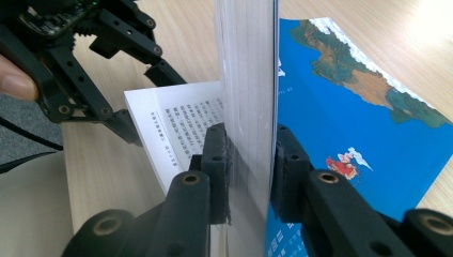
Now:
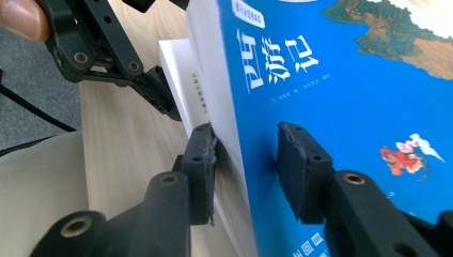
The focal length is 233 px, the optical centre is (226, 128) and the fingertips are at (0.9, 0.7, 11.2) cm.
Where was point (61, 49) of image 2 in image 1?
[48, 105]
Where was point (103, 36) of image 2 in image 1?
[78, 92]
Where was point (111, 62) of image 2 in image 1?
[87, 108]
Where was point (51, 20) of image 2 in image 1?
[40, 86]
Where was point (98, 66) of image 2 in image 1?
[77, 111]
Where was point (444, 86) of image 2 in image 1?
[373, 110]
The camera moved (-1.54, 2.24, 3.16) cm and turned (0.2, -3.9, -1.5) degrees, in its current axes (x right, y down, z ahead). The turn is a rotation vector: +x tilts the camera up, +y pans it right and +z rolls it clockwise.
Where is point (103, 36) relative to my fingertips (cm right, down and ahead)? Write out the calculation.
Match in image 1: (78, 92)
Lens distortion: small
Corrected for the turn = (78, 92) rotated by (-0.2, 3.9, 1.5) degrees = (100, 91)
Shift in y = 91 − 36 = 55 px
Pixels from centre = 91 − 128 = -37 px
Depth = (focal length × move down − pixels from centre × move ahead) ÷ shift = (233 × 2.24 − (-37) × 3.16) ÷ 55 = (521.92 − (-116.92)) ÷ 55 = 638.84 ÷ 55 = 11.6 cm
Right of the camera = (x − centre x) × depth ÷ focal length = (103 − 226) × 11.6 ÷ 233 = -6.1 cm
Down from the camera = (y − centre y) × depth ÷ focal length = (36 − 128) × 11.6 ÷ 233 = -4.6 cm
From the fingertips = (right, down, depth) − fingertips = (-6.1, -4.6, 11.6) − (0.9, 0.7, 11.2) = (-7.0, -5.3, 0.4) cm
Between the fingers? no
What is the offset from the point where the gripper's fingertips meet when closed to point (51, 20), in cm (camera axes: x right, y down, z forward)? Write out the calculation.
Match in image 1: (40, 86)
Lens distortion: small
Corrected for the turn = (40, 86) rotated by (-0.2, 3.9, 1.5) degrees = (66, 84)
Shift in y = 84 − 20 = 64 px
Pixels from centre = 84 − 128 = -44 px
Depth = (focal length × move down − pixels from centre × move ahead) ÷ shift = (233 × 2.24 − (-44) × 3.16) ÷ 64 = (521.92 − (-139.04)) ÷ 64 = 660.96 ÷ 64 = 10.3 cm
Right of the camera = (x − centre x) × depth ÷ focal length = (51 − 226) × 10.3 ÷ 233 = -7.7 cm
Down from the camera = (y − centre y) × depth ÷ focal length = (20 − 128) × 10.3 ÷ 233 = -4.8 cm
From the fingertips = (right, down, depth) − fingertips = (-7.7, -4.8, 10.3) − (0.9, 0.7, 11.2) = (-8.6, -5.5, -0.9) cm
Between the fingers? no
